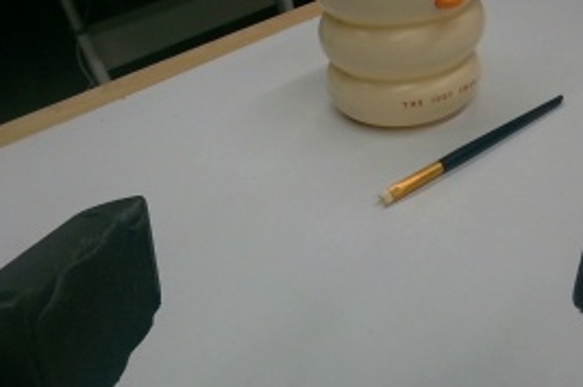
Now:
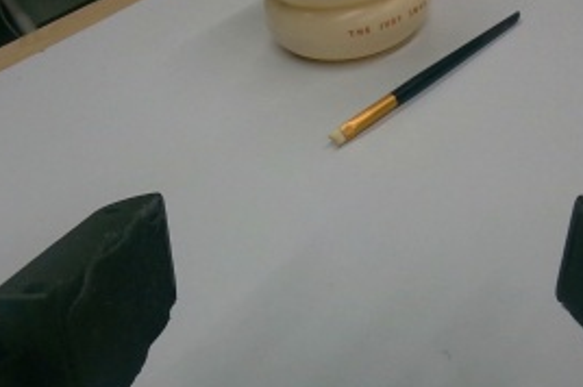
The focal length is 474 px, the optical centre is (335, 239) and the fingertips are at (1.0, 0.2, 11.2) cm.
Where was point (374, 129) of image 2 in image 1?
[420, 193]
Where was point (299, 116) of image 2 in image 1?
[350, 175]
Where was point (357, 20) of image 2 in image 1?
[411, 93]
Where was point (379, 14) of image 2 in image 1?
[431, 89]
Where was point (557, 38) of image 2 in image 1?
out of view
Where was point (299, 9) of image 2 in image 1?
[357, 80]
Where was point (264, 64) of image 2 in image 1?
[320, 126]
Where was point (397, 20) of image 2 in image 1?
[447, 96]
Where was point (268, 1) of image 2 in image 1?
[330, 69]
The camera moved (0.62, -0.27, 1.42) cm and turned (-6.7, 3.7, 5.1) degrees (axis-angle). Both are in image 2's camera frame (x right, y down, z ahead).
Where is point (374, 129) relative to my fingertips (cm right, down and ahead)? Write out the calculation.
Same point in image 1: (420, 193)
Lens distortion: small
Without the rotation = (420, 193) rotated by (6.7, -3.7, -5.1) degrees = (383, 131)
Disparity in x = 383 - 374 = 9 px, too small to triangulate
Depth ≈ 24.1 cm
Right of the camera = (x - centre x) × depth / focal length = (374 - 335) × 24.1 / 474 = 2.0 cm
Down from the camera = (y - centre y) × depth / focal length = (129 - 239) × 24.1 / 474 = -5.6 cm
From the fingertips = (right, down, depth) - fingertips = (2.0, -5.6, 24.1) - (1.0, 0.2, 11.2) = (1.0, -5.8, 12.9) cm
Between the fingers? no
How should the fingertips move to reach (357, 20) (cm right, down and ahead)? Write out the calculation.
Same point in image 1: (411, 93)
Lens distortion: small
Without the rotation = (411, 93) rotated by (6.7, -3.7, -5.1) degrees = (366, 26)
Disparity in x = 366 - 357 = 9 px, too small to triangulate
Depth ≈ 25.7 cm
Right of the camera = (x - centre x) × depth / focal length = (357 - 335) × 25.7 / 474 = 1.2 cm
Down from the camera = (y - centre y) × depth / focal length = (20 - 239) × 25.7 / 474 = -11.9 cm
From the fingertips = (right, down, depth) - fingertips = (1.2, -11.9, 25.7) - (1.0, 0.2, 11.2) = (0.2, -12.1, 14.5) cm
Between the fingers? no
